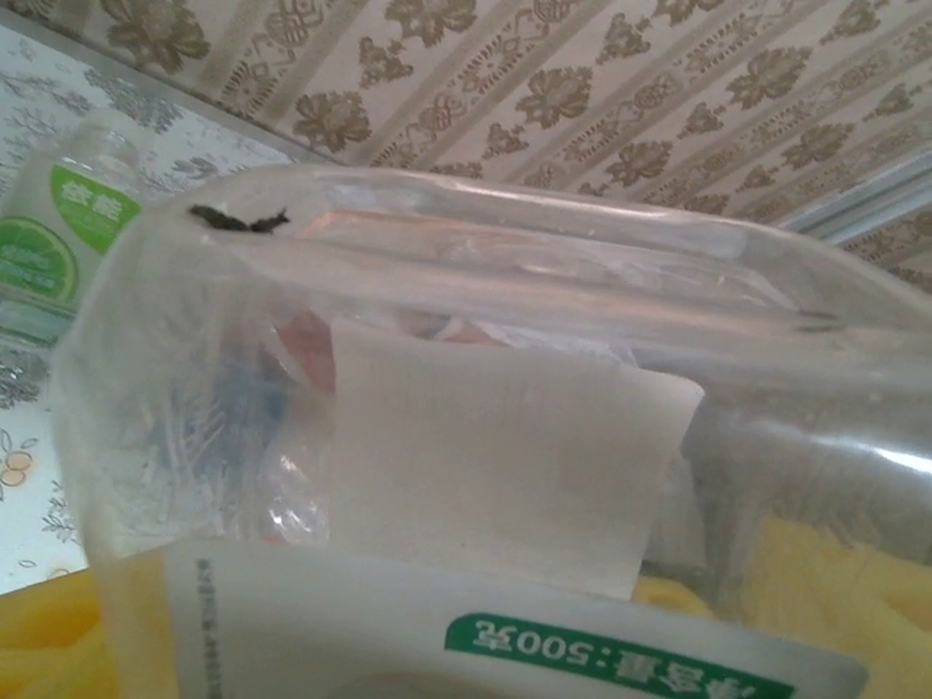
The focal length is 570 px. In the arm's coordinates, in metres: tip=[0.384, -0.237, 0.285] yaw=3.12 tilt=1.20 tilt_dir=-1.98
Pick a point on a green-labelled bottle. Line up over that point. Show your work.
Green-labelled bottle: at (58, 233)
Where the gripper would land: (69, 667)
Error right in the picture ≈ -0.078 m
Error up in the picture ≈ 0.171 m
Picture right, in the arm's axes = (cos(yaw), sin(yaw)) = (cos(3.12), sin(3.12)) = (-1.000, 0.022)
Picture up, in the arm's axes = (-sin(yaw), cos(yaw)) = (-0.022, -1.000)
Move = error right × picture right + error up × picture up = -0.078 × (-1.000, 0.022) + 0.171 × (-0.022, -1.000) = (0.074, -0.173) m
Goal = tip + move = (0.384, -0.237) + (0.074, -0.173) = (0.458, -0.410) m
Distance to move = √(0.074² + (-0.173)²) = 0.188 m
Already lined up (within 0.02 m)? 0.188 ≥ 0.02, so no
